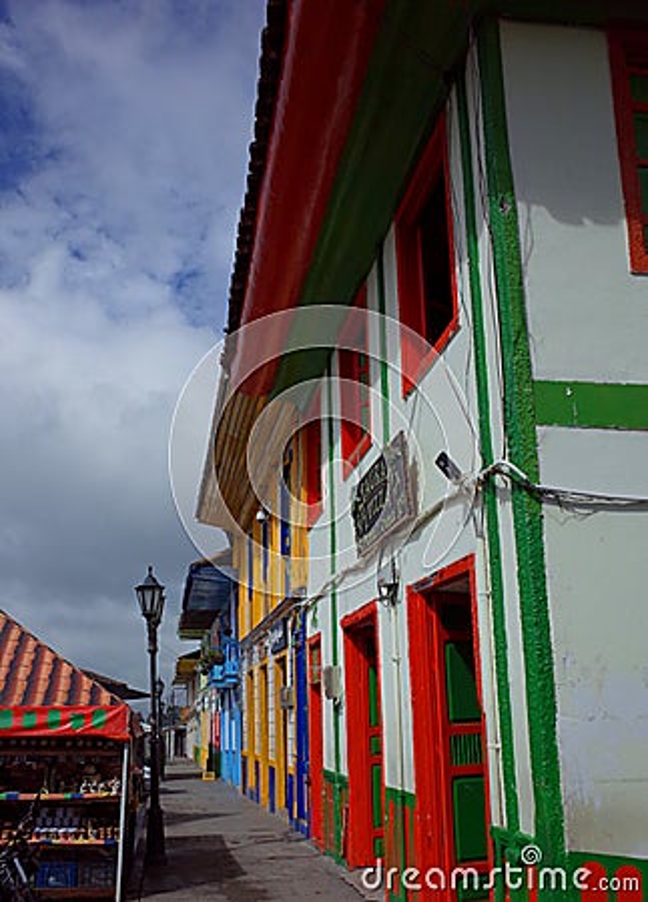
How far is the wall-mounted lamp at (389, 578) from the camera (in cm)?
821.1
